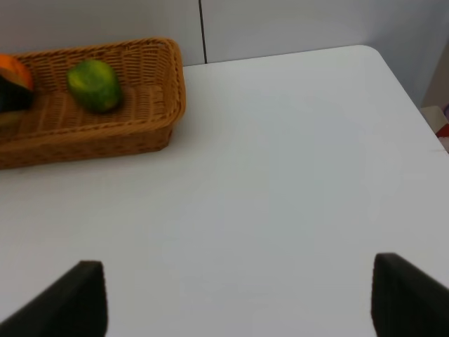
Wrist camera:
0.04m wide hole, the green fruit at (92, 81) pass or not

nope

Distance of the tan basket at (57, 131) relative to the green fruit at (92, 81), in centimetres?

It comes to 9.7cm.

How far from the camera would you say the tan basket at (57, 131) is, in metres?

I'd say 0.485m.

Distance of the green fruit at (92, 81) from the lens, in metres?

0.548m from the camera.

